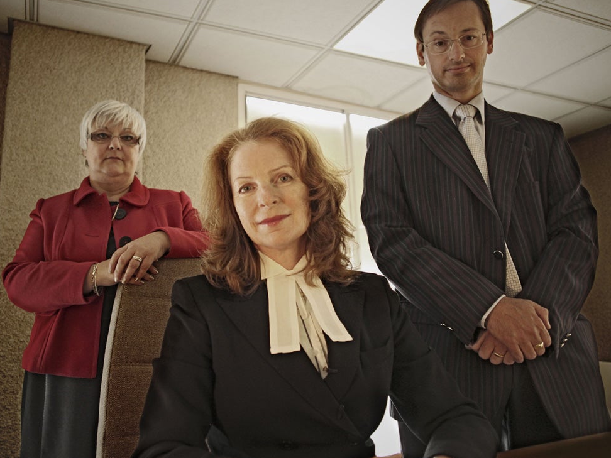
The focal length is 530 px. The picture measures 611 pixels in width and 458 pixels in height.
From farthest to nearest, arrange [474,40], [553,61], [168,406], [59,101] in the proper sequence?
[553,61], [59,101], [474,40], [168,406]

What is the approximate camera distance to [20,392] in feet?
9.07

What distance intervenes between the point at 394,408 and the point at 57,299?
3.09 ft

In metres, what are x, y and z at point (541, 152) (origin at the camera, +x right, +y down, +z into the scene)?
(0.65, -0.21, 1.44)

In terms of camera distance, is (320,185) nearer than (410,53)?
Yes

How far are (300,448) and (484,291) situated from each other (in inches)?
21.9

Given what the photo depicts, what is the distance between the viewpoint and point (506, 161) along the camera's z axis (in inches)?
55.2

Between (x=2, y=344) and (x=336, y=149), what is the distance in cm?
279

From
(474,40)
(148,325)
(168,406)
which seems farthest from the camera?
(474,40)

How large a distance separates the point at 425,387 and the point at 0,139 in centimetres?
294

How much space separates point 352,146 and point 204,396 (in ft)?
12.1

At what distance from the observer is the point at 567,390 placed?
1.22 meters

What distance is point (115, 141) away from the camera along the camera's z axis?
5.96ft

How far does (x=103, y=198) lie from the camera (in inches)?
67.9

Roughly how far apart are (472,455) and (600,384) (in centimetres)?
57

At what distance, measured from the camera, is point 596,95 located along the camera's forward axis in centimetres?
449

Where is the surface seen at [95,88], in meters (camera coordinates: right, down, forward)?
(-1.28, -0.86, 3.23)

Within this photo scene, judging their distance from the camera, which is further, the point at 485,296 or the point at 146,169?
the point at 146,169

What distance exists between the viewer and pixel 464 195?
1.36 meters

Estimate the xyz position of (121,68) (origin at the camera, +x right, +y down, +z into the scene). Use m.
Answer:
(-1.15, -1.00, 3.29)

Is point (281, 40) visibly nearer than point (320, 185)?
No

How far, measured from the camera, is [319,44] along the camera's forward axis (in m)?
3.41

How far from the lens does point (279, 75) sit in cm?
381
